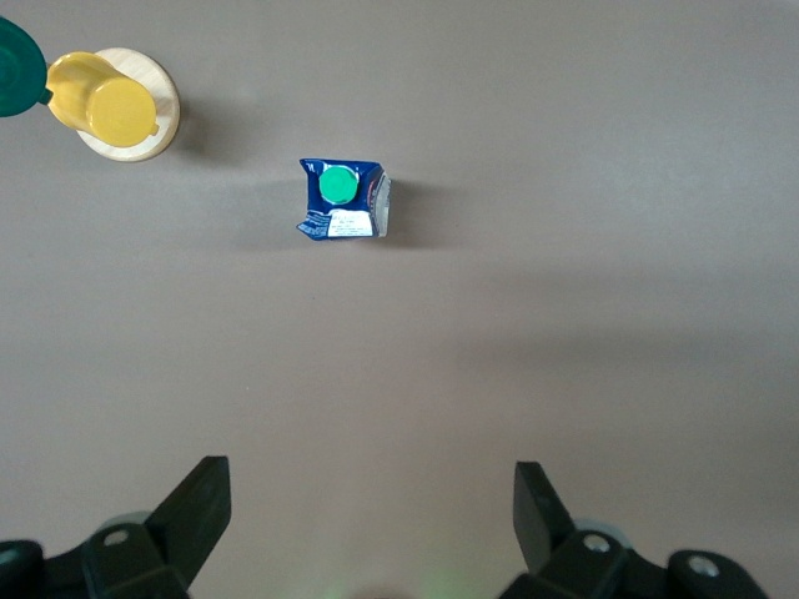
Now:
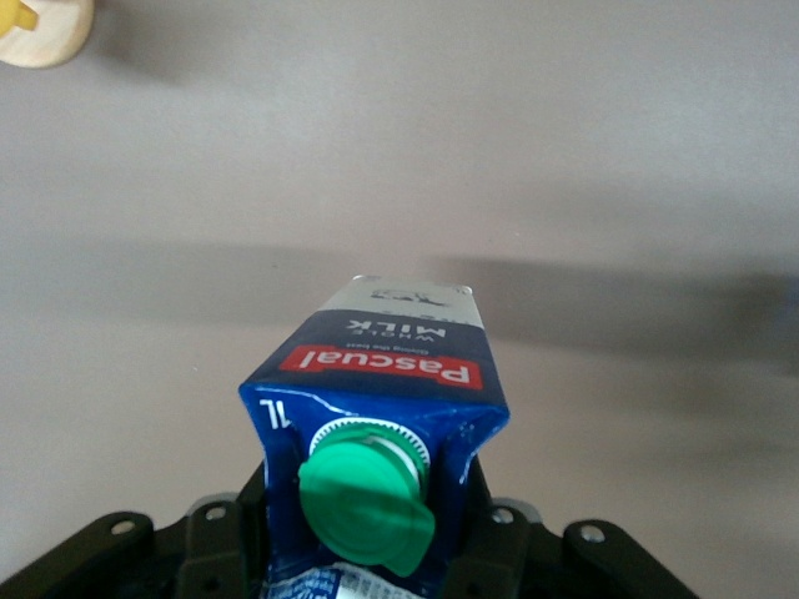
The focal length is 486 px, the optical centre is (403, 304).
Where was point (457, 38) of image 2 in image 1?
[441, 124]
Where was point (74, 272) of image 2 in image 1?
[150, 314]
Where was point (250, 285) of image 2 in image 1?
[294, 313]
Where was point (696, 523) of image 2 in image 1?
[663, 482]
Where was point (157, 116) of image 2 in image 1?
[223, 190]
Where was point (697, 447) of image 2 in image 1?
[653, 415]
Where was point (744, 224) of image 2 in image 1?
[657, 238]
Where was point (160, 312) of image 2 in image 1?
[220, 342]
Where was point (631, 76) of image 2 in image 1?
[563, 143]
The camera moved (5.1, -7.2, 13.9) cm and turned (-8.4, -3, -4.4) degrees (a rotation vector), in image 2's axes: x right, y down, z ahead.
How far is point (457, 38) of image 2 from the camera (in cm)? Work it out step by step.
Match in image 1: (441, 124)
Lens distortion: small
With the camera's turn undone = (441, 124) rotated by (8.4, 3, 4.4) degrees = (488, 41)
Parallax in x = 488 - 457 = 31 px
Pixels from centre = 488 - 403 = 85 px
Depth = (focal length * move right - pixels from centre * move ahead) / parallax = (486 * 5.1 - 85 * 13.9) / 31 = (2478.6 - 1181.5) / 31 = 1297.1 / 31 = 41.8 cm
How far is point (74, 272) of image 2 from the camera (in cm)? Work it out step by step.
Match in image 1: (150, 314)
Lens distortion: small
With the camera's turn undone = (150, 314) rotated by (8.4, 3, 4.4) degrees = (182, 225)
Parallax in x = 182 - 74 = 108 px
Pixels from centre = 182 - 403 = -221 px
Depth = (focal length * move right - pixels from centre * move ahead) / parallax = (486 * 5.1 - (-221) * 13.9) / 108 = (2478.6 - (-3071.9)) / 108 = 5550.5 / 108 = 51.4 cm
